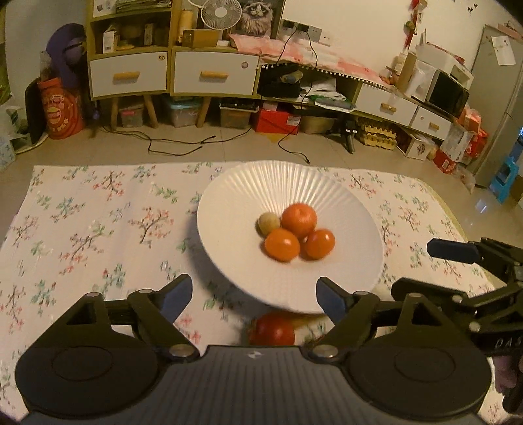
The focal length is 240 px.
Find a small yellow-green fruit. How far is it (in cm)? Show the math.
Position in the image: (267, 222)
Opposite edges: (258, 228), (277, 216)
Apparent size = √((277 - 258)² + (228 - 216)²) = 22 px
Actual size ≈ 2.5 cm
Distance = focal length · actual size / apparent size = 240 · 2.5 / 22 = 27.3 cm
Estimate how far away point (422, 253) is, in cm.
30.3
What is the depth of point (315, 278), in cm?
23.6
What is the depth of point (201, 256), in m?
0.250
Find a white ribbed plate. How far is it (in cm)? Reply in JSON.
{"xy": [251, 189], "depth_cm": 29.7}
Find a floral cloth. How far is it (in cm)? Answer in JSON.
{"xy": [115, 230], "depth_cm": 24.9}
